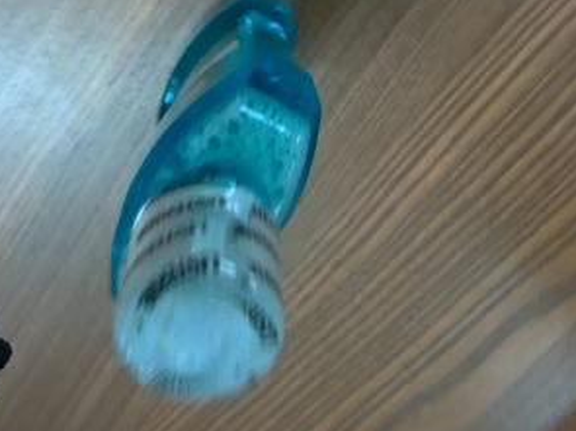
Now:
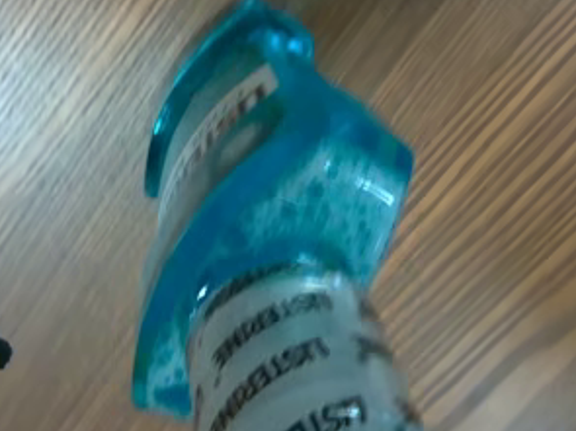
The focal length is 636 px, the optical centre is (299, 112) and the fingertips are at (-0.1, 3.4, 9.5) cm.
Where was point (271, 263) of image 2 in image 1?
[194, 178]
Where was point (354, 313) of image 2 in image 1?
[244, 210]
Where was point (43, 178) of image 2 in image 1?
[78, 142]
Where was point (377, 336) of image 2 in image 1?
[260, 225]
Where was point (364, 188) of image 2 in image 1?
[273, 126]
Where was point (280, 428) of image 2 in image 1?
[162, 269]
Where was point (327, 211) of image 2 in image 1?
[243, 143]
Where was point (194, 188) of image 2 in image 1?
[160, 132]
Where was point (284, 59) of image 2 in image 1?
[250, 33]
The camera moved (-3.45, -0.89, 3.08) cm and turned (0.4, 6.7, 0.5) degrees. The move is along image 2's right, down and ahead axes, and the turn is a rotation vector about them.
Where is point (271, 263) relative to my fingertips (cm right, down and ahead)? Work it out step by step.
In image 1: (194, 178)
Lens distortion: small
Without the rotation = (194, 178) rotated by (-0.4, -6.7, -0.5) degrees = (116, 186)
Shift in x = 116 - 271 = -155 px
Pixels from centre = 116 - 299 = -183 px
Depth = (focal length * move right - pixels from centre * move ahead) / shift = (636 * (-3.45) - (-183) * 3.08) / (-155) = (-2194.2 - (-563.64)) / (-155) = -1630.56 / (-155) = 10.5 cm
Right of the camera = (x - centre x) * depth / focal length = (271 - 299) * 10.5 / 636 = -0.5 cm
Down from the camera = (y - centre y) * depth / focal length = (263 - 112) * 10.5 / 636 = 2.5 cm
Offset = (right, down, depth) - fingertips = (-0.5, 2.5, 10.5) - (-0.1, 3.4, 9.5) = (-0.4, -0.9, 1.0) cm
Between the fingers? maybe
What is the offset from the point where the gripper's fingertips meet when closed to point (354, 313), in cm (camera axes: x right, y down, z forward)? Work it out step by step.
In image 1: (244, 210)
Lens distortion: small
Without the rotation = (244, 210) rotated by (-0.4, -6.7, -0.5) degrees = (169, 217)
Shift in x = 169 - 354 = -185 px
Pixels from centre = 169 - 299 = -130 px
Depth = (focal length * move right - pixels from centre * move ahead) / shift = (636 * (-3.45) - (-130) * 3.08) / (-185) = (-2194.2 - (-400.4)) / (-185) = -1793.8 / (-185) = 9.7 cm
Right of the camera = (x - centre x) * depth / focal length = (354 - 299) * 9.7 / 636 = 0.8 cm
Down from the camera = (y - centre y) * depth / focal length = (313 - 112) * 9.7 / 636 = 3.1 cm
Offset = (right, down, depth) - fingertips = (0.8, 3.1, 9.7) - (-0.1, 3.4, 9.5) = (0.9, -0.3, 0.2) cm
Between the fingers? yes
